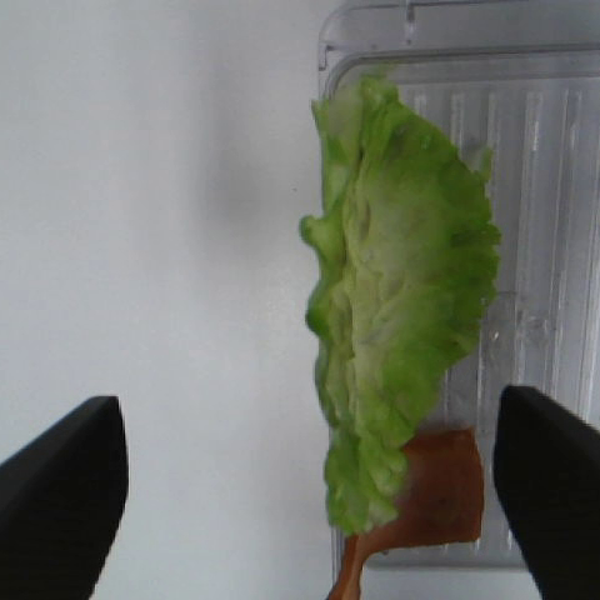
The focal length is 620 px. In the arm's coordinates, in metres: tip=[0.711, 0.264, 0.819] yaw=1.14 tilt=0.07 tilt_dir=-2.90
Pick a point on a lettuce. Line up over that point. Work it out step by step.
Lettuce: at (404, 238)
Where the gripper would land: (313, 286)
Gap right in the image ≈ 0.027 m
Gap up in the image ≈ 0.020 m
Image right, in the arm's axes = (cos(yaw), sin(yaw)) = (cos(1.14), sin(1.14)) = (0.418, 0.909)
Image up, in the arm's axes = (-sin(yaw), cos(yaw)) = (-0.909, 0.418)
Move = gap right × image right + gap up × image up = 0.027 × (0.418, 0.909) + 0.020 × (-0.909, 0.418) = (-0.007, 0.033) m
New position = tip + move = (0.711, 0.264) + (-0.007, 0.033) = (0.704, 0.297) m
Distance to move = √((-0.007)² + 0.033²) = 0.034 m
Lined up before the move (within 0.02 m)? 0.034 ≥ 0.02, so no
